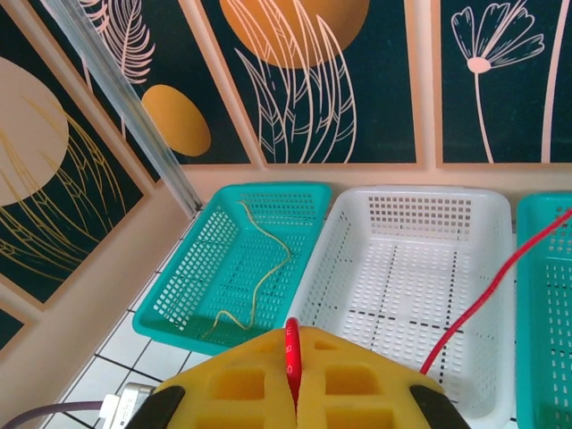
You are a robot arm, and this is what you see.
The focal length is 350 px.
Estimate the distance from the camera to point (424,143). A rough figure will do. -> 586mm
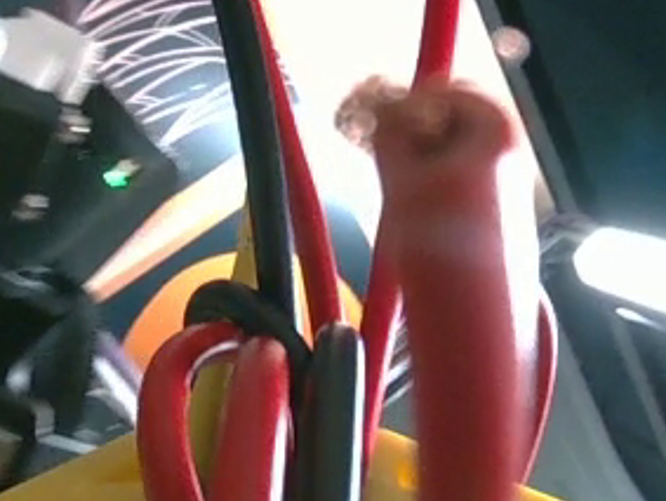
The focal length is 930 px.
Estimate the distance from the camera to point (182,471). A rough figure will do. -> 71mm
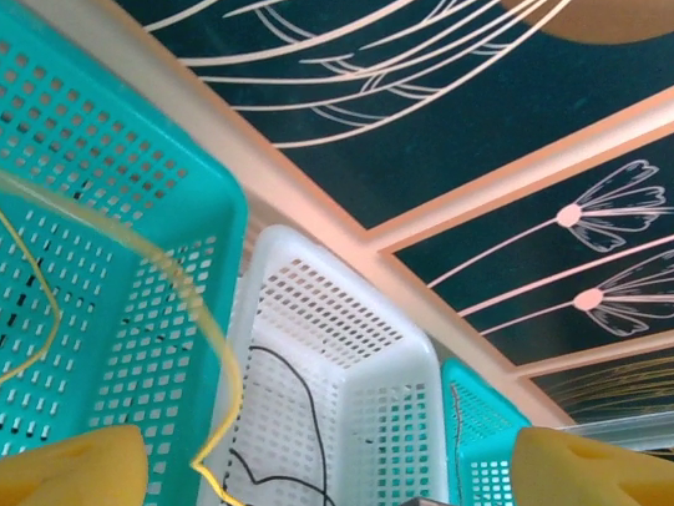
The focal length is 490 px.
Estimate the distance from the camera to point (283,266). A rough figure will do. -> 422mm
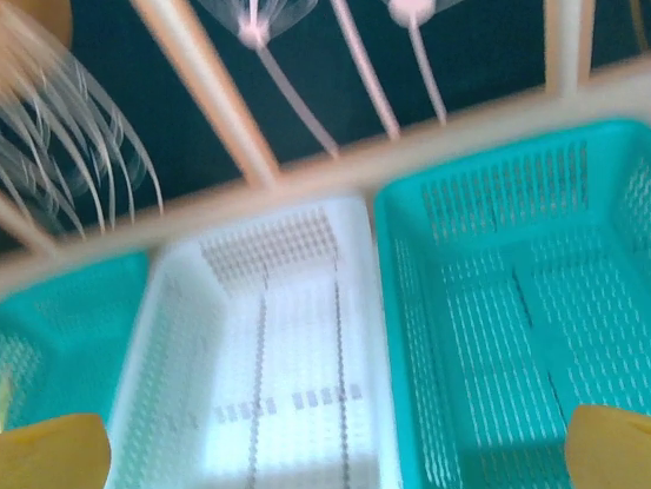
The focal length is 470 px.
Estimate the distance from the camera to point (316,228). A rough figure will do. -> 539mm
